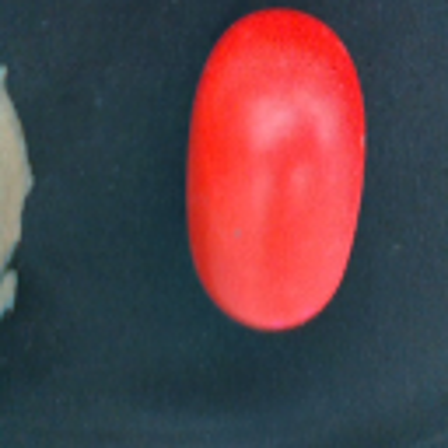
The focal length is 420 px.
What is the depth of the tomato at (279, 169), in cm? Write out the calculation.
Real size: about 4.6 cm
Edges: (187, 164), (361, 174)
Size in pixels = sqrt((361 - 187)^2 + (174 - 164)^2) = 174 px
Depth = focal length * real size / size in pixels = 420 * 4.6 / 174 = 11.1 cm
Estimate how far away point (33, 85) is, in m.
0.128
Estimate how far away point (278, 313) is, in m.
0.117
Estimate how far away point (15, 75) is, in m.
0.126
